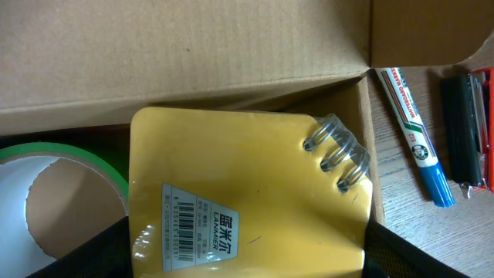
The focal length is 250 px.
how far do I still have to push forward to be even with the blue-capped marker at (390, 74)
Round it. 0.12 meters
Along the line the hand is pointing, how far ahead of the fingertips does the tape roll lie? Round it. 0.06 meters
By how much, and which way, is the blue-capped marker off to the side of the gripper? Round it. right by 0.11 meters
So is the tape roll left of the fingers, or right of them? left
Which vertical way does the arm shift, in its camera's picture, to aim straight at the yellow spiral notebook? up
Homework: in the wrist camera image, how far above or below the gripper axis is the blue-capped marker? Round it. up by 0.03 meters
